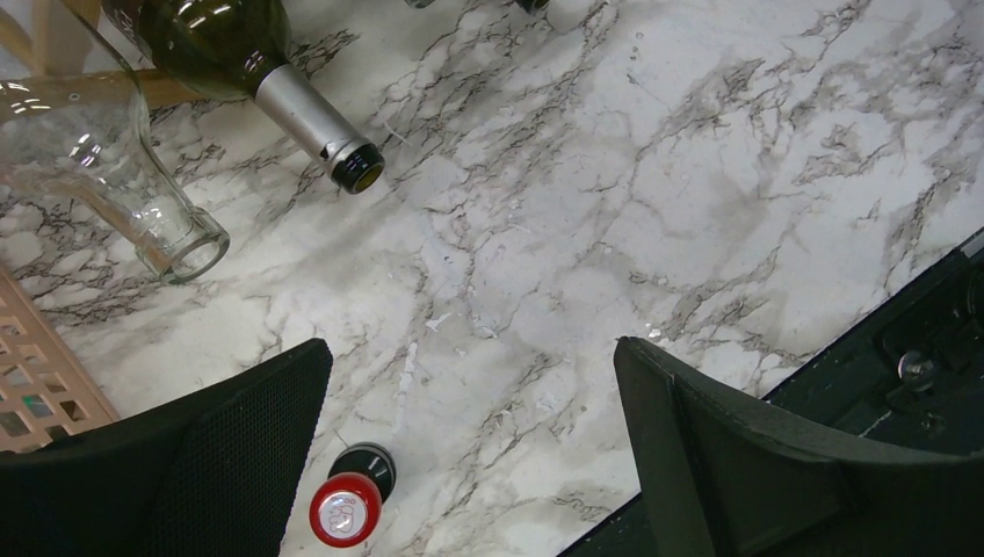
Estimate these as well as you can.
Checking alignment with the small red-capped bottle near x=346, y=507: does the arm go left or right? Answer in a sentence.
Pretty sure it's left.
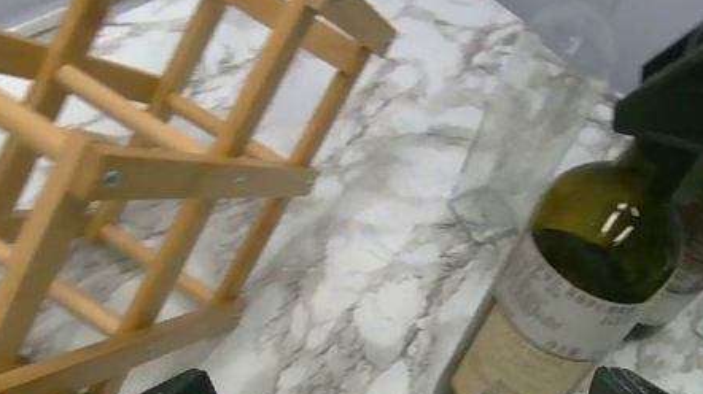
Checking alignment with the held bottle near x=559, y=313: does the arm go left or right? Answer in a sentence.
Pretty sure it's right.
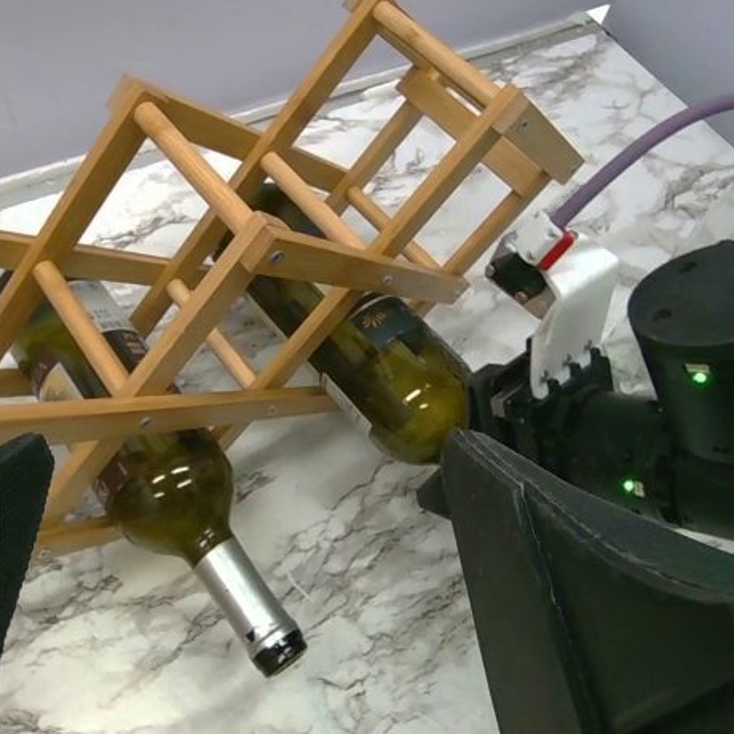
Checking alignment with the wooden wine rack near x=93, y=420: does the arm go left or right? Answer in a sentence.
Pretty sure it's left.
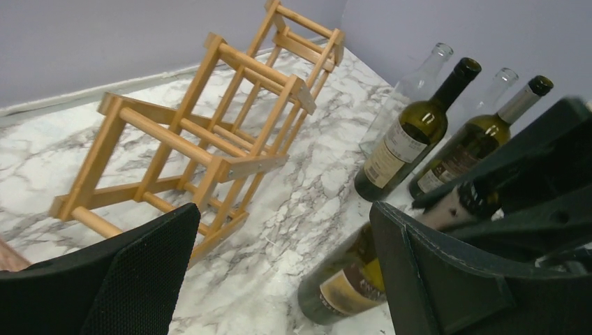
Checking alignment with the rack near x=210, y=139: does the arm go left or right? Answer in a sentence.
Pretty sure it's left.
